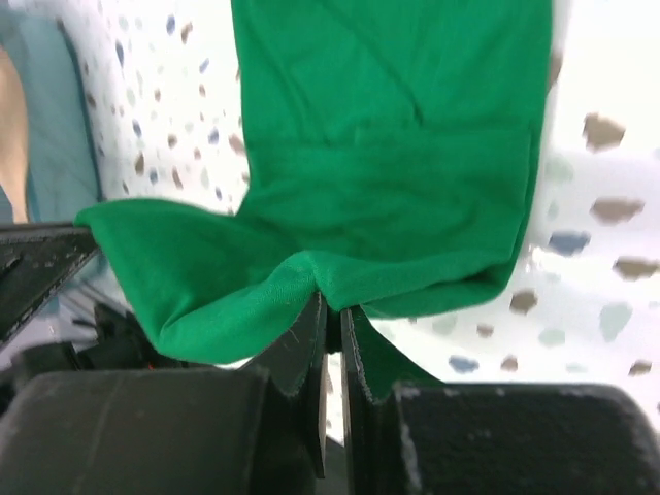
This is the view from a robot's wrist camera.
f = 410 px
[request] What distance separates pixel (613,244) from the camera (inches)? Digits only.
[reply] 7.9
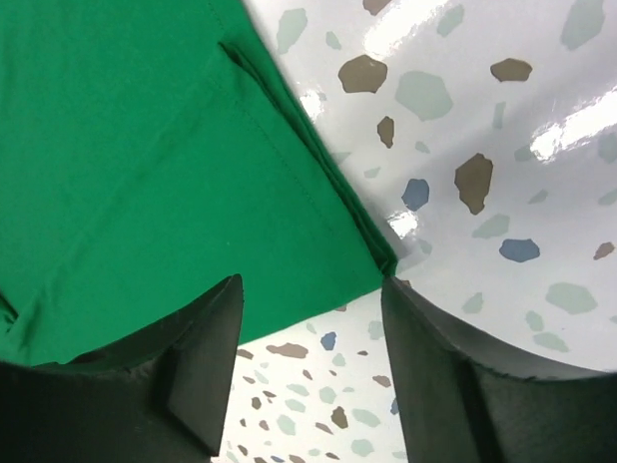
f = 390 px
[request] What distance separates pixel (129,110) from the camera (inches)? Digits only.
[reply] 8.8
